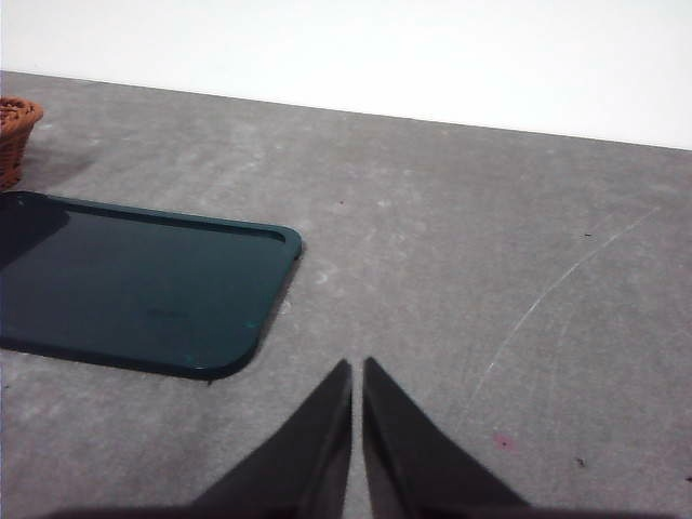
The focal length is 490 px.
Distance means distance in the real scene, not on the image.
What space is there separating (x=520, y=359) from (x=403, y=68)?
1.568 ft

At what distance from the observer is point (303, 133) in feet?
1.99

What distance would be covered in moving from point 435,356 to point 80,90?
0.66m

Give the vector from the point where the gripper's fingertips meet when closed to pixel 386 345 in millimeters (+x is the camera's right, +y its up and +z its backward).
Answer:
(19, -24, -177)

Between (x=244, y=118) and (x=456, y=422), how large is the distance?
50.9 centimetres

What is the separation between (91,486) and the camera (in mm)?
213

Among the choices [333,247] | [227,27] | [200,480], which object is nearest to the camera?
[200,480]

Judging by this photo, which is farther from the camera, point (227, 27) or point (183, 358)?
point (227, 27)

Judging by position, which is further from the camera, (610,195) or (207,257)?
(610,195)

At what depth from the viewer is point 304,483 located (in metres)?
0.07

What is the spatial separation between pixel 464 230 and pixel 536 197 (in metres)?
0.12

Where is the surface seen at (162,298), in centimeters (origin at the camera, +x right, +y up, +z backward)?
(-12.4, -2.6, -31.6)

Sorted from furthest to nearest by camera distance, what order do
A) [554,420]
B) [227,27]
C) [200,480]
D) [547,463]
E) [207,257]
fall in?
1. [227,27]
2. [207,257]
3. [554,420]
4. [547,463]
5. [200,480]

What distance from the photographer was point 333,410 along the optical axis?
3.69 inches

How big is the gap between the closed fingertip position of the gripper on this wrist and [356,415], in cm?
14.1

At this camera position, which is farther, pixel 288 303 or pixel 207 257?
pixel 207 257

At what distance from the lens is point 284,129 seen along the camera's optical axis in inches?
24.35

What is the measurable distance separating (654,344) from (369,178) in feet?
0.98

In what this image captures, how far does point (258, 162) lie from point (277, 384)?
313 millimetres

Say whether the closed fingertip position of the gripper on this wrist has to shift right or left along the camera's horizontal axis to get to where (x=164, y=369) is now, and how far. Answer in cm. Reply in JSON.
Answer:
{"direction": "left", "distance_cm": 10.5}

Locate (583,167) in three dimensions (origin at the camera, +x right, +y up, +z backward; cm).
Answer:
(27.1, 10.8, -58.0)

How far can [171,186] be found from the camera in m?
0.46

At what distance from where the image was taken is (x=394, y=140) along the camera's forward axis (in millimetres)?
612

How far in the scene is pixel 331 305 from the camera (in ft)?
1.08

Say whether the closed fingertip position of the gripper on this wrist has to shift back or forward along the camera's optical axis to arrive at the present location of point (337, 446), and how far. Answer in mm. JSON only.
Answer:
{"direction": "back", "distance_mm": 31}

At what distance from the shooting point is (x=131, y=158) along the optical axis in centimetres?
50.8

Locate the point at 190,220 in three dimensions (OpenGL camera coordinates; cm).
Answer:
(-13.4, 3.1, -40.0)
